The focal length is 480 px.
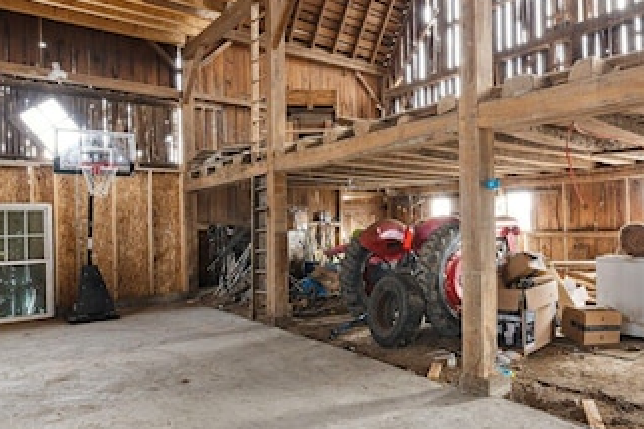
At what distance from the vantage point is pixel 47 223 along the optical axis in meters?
10.3

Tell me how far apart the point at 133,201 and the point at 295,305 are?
4.55 metres

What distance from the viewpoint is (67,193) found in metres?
10.5

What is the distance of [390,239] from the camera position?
6996mm

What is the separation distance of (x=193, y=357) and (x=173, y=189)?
637 cm

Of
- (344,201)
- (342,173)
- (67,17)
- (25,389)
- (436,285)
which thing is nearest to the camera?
(25,389)

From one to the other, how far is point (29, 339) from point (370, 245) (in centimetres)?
540

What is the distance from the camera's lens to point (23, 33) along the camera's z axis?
35.4ft

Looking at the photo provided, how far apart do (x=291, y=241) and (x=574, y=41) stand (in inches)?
306

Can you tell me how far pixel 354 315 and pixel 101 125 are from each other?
287 inches

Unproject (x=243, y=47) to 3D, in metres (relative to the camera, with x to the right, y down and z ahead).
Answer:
(-1.95, -4.31, 13.37)

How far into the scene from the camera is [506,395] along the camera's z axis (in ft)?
14.1

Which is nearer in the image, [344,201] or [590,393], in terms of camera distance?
[590,393]

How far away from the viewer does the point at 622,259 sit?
633cm

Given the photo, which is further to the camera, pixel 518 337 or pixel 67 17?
pixel 67 17

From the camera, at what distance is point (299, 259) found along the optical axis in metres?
11.2

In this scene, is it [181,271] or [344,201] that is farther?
[344,201]

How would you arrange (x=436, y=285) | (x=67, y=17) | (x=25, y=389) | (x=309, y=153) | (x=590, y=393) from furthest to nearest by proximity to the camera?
(x=67, y=17) > (x=309, y=153) > (x=436, y=285) > (x=25, y=389) > (x=590, y=393)

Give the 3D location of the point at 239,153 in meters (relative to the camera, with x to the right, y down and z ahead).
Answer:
(-1.58, -1.16, 10.04)

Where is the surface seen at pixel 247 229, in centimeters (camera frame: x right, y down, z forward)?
(-172, 44, 1195)

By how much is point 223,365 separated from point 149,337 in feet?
7.63

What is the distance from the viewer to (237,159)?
379 inches

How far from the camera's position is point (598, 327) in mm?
5850
